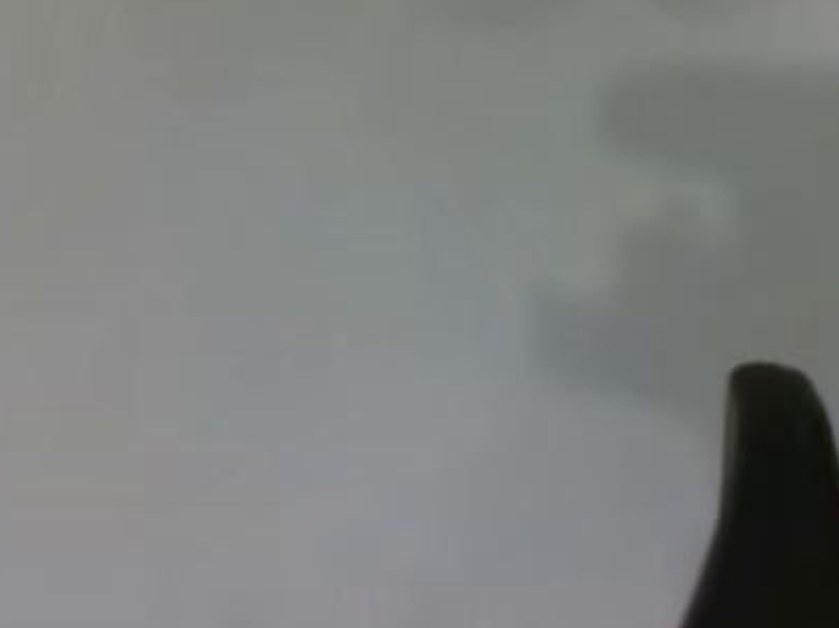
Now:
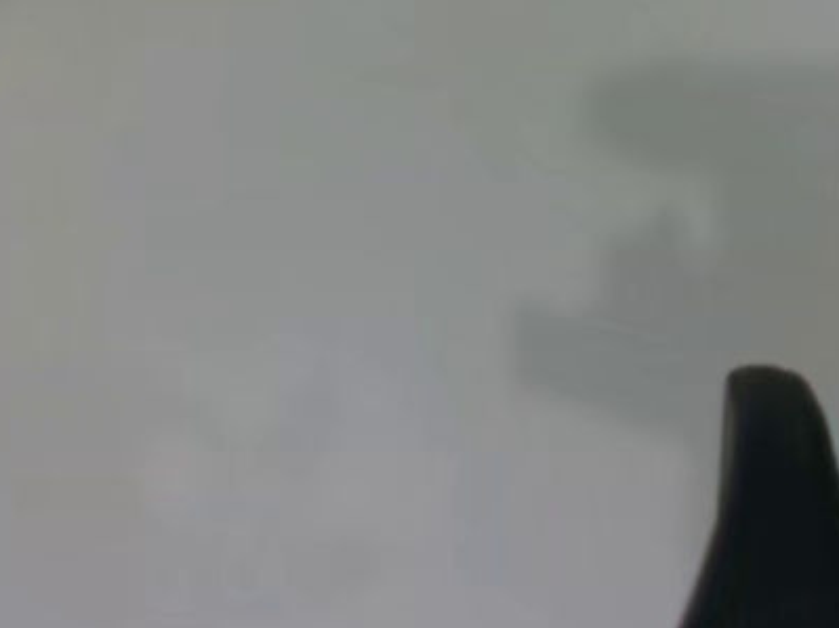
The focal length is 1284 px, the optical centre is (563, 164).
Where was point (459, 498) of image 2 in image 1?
[295, 185]
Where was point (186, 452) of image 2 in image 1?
[52, 245]
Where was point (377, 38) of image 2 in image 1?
out of view
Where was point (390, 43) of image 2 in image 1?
out of view
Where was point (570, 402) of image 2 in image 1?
[355, 61]
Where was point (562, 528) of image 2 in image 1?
[389, 172]
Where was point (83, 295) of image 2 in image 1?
out of view
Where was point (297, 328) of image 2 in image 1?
[103, 97]
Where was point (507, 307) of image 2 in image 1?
[271, 2]
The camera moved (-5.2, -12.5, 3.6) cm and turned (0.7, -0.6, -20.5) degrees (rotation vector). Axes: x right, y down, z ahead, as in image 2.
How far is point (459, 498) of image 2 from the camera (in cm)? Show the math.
Same point in image 1: (295, 185)
Lens distortion: small
Corrected for the turn = (295, 185) rotated by (-0.7, 0.6, 20.5) degrees = (316, 108)
Disparity in y = 108 − 498 = -390 px
Pixels from centre = 108 − 164 = -56 px
Depth = (focal length × move down − pixels from centre × move ahead) / disparity = (1284 × (-12.5) − (-56) × 3.6) / (-390) = (-16050 − (-201.6)) / (-390) = -15848.4 / (-390) = 40.6 cm
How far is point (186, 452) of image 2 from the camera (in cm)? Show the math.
Same point in image 1: (52, 245)
Lens distortion: small
Corrected for the turn = (52, 245) rotated by (-0.7, 0.6, 20.5) degrees = (68, 79)
Disparity in y = 79 − 452 = -373 px
Pixels from centre = 79 − 164 = -85 px
Depth = (focal length × move down − pixels from centre × move ahead) / disparity = (1284 × (-12.5) − (-85) × 3.6) / (-373) = (-16050 − (-306)) / (-373) = -15744 / (-373) = 42.2 cm
